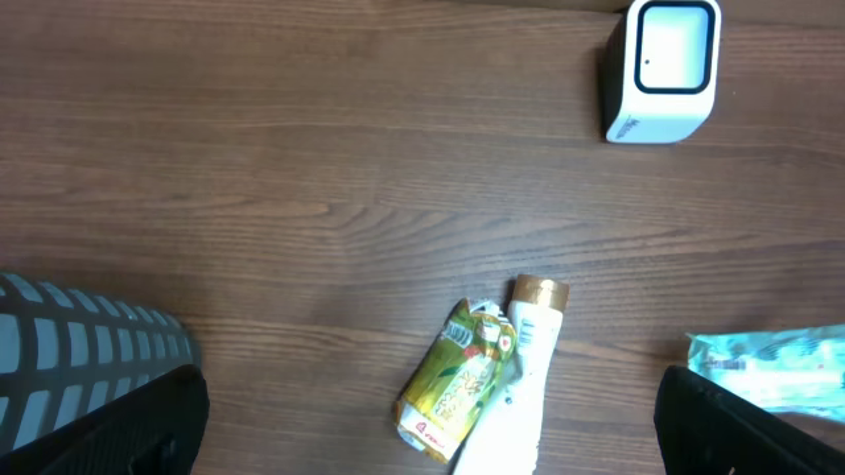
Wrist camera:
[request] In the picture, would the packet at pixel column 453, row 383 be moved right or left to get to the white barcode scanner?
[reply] Right.
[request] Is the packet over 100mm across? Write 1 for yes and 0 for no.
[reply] 0
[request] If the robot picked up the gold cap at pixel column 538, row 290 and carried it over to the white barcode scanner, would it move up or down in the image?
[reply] Up.
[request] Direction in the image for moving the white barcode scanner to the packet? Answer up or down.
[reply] Down.
